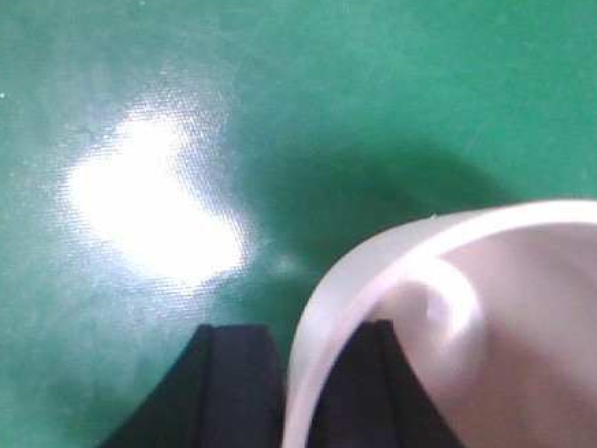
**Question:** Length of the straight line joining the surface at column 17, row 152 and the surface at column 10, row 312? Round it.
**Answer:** The 3D distance between the surface at column 17, row 152 and the surface at column 10, row 312 comes to 5cm.

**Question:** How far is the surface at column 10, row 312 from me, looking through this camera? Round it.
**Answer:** The scene depth at the surface at column 10, row 312 is 20cm.

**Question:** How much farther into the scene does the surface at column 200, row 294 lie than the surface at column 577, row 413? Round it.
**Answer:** How much farther the surface at column 200, row 294 is than the surface at column 577, row 413 from the camera: 5cm.

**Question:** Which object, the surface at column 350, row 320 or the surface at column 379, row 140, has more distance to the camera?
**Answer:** Comparing the surface at column 350, row 320 with the surface at column 379, row 140, the object at greater depth is the surface at column 379, row 140.

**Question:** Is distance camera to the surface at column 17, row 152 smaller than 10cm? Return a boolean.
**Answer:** False

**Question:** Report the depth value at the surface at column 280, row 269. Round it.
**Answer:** The distance from the camera to the surface at column 280, row 269 is 20cm.

